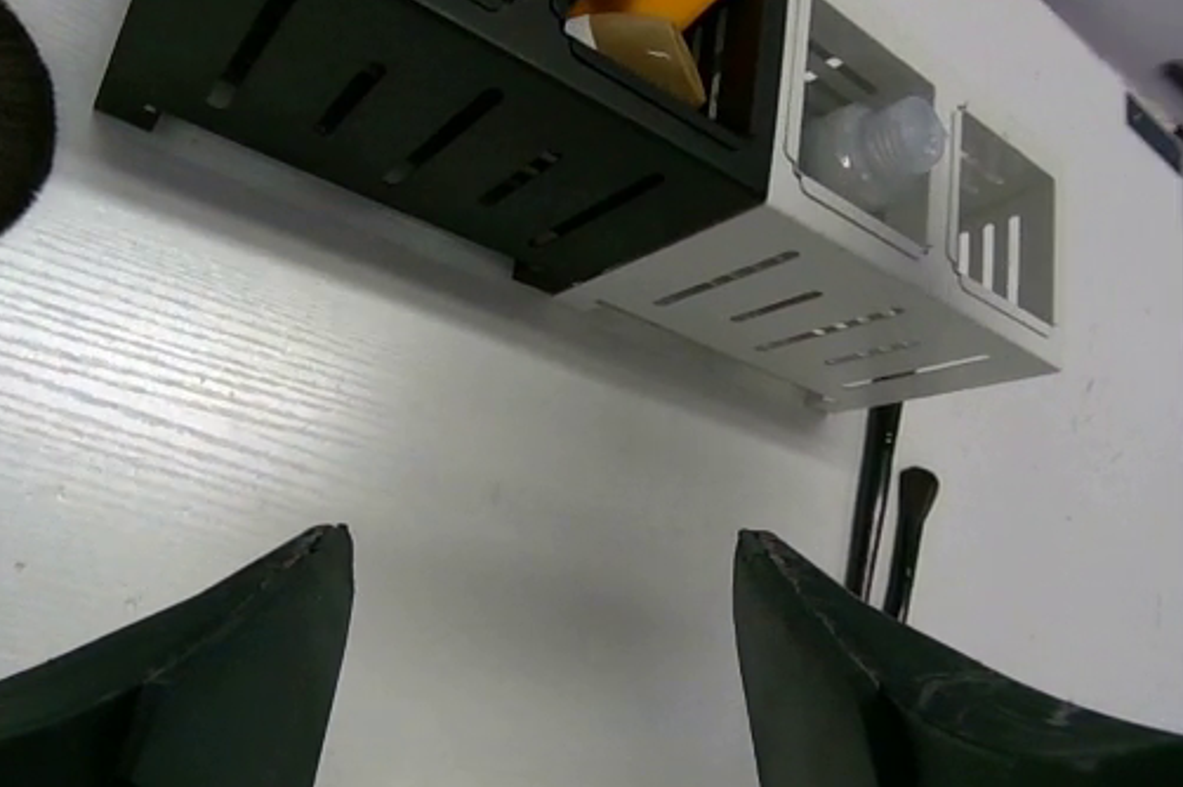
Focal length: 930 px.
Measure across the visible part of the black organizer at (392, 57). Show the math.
Physical size ≈ 21.9 cm
Edges: (104, 81), (778, 81)
Apparent size = 778 − 104 = 674 px
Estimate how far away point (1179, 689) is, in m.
0.71
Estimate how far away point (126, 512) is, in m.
0.30
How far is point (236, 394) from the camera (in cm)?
32.7
